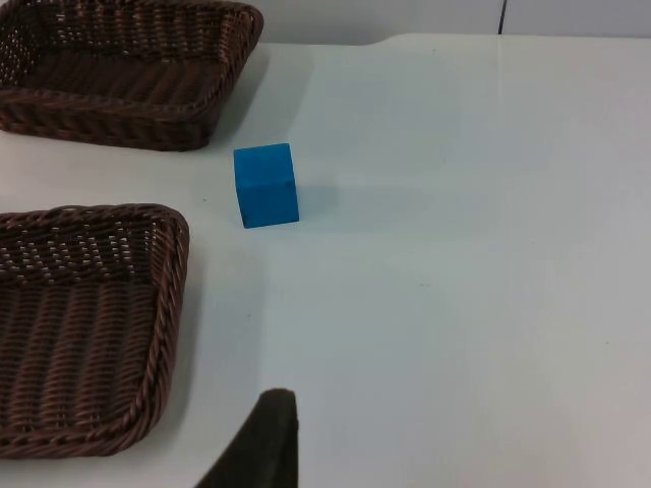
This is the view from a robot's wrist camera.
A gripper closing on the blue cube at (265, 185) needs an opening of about 2 inches.
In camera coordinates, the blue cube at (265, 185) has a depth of 20 inches.
